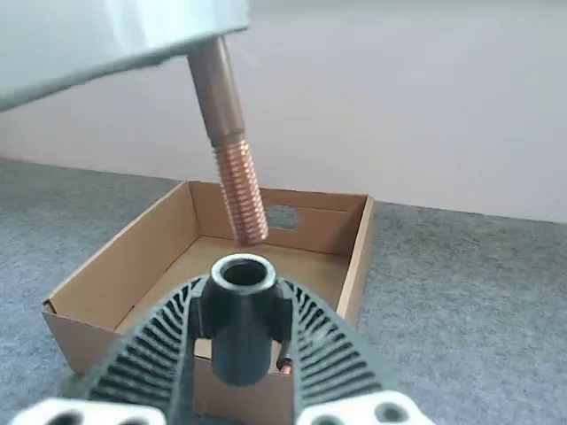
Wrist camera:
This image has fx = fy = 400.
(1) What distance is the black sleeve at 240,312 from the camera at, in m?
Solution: 0.107
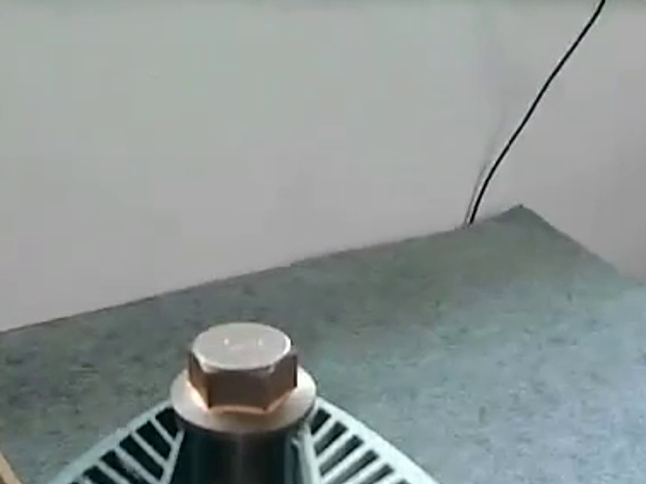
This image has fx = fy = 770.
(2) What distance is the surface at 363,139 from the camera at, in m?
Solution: 0.591
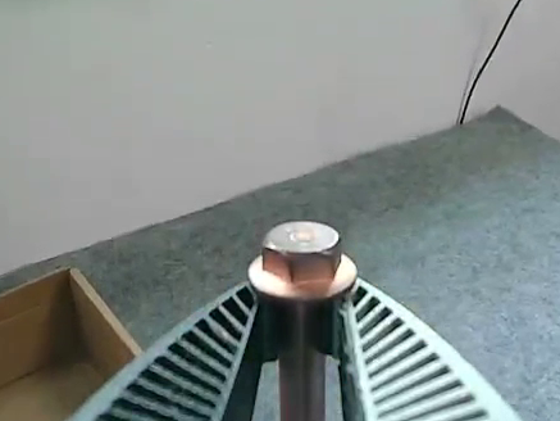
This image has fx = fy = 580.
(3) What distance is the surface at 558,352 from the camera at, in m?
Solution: 0.391
